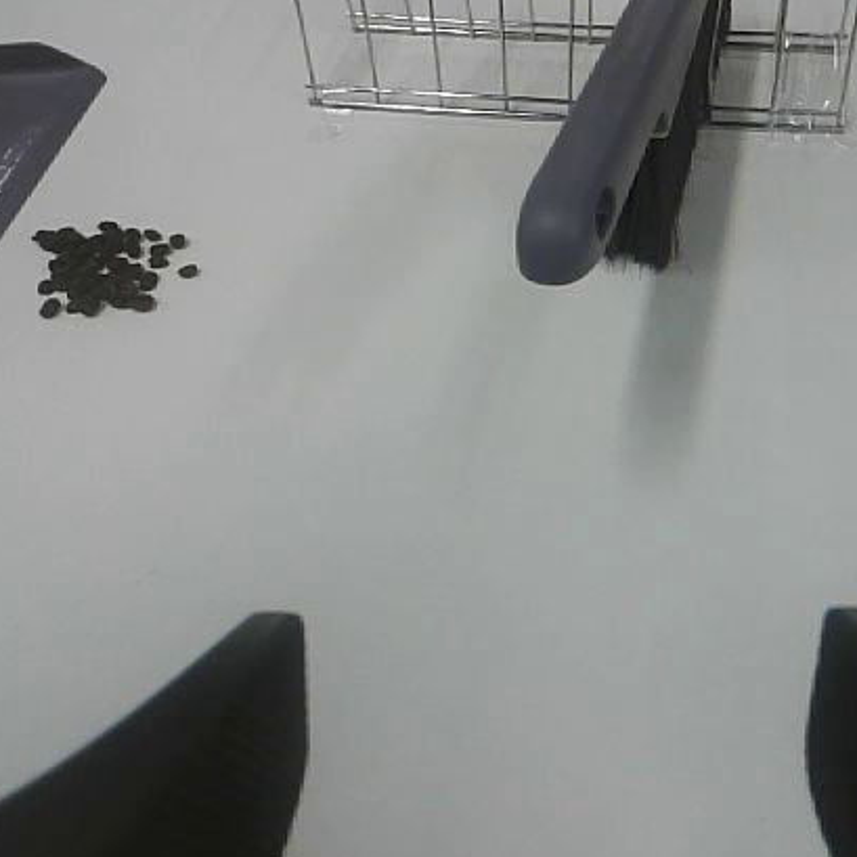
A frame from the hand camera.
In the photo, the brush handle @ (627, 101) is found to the right of the gripper.
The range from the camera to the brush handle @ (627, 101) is 15 in.
